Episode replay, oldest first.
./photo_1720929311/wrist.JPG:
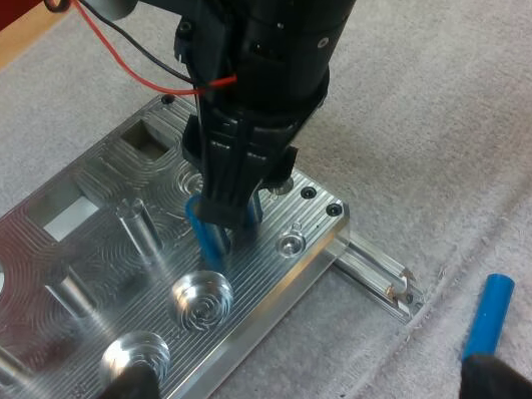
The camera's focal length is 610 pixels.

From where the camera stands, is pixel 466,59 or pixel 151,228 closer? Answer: Pixel 151,228
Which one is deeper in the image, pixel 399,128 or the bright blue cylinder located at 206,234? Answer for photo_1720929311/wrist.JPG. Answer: Pixel 399,128
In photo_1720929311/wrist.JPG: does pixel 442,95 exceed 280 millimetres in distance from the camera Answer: Yes
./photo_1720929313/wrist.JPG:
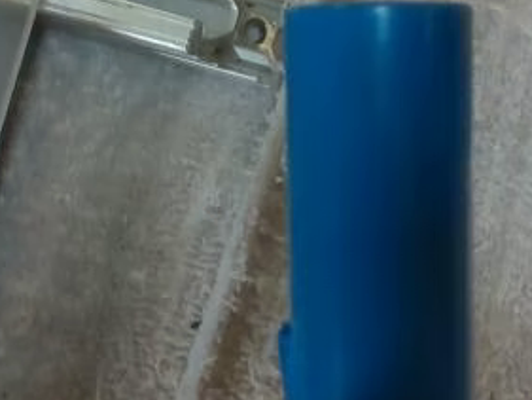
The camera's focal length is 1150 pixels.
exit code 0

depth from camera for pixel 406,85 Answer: Approximately 88 millimetres
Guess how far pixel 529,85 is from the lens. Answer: Approximately 294 millimetres
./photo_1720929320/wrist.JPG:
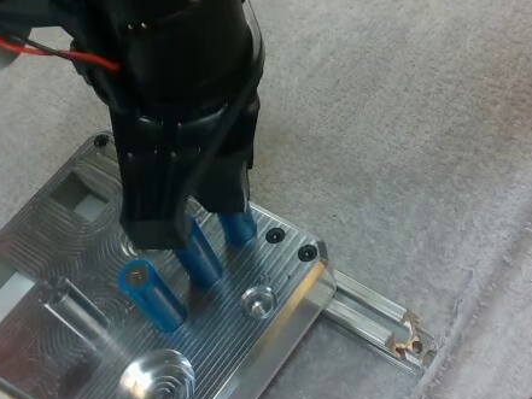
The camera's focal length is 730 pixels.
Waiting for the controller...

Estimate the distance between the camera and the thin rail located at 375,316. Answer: Approximately 399 millimetres
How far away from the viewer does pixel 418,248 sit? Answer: Approximately 438 millimetres
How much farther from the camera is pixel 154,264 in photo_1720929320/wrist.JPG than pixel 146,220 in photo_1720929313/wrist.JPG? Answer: 98 millimetres
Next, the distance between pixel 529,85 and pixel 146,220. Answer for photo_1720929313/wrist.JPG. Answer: Approximately 107 millimetres
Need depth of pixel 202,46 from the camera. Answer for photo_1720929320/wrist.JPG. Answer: Approximately 284 millimetres
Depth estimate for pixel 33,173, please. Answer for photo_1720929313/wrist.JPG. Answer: Approximately 316 millimetres
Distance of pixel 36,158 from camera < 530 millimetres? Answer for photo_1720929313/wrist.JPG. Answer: Yes
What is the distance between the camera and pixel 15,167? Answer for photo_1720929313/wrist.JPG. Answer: Approximately 317 millimetres
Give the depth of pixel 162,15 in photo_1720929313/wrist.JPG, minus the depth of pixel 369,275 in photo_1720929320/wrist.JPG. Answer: -145 millimetres
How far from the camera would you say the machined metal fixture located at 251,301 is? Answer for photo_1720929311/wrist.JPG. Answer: Approximately 366 millimetres
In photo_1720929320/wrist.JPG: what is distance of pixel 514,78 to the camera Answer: Approximately 490 millimetres
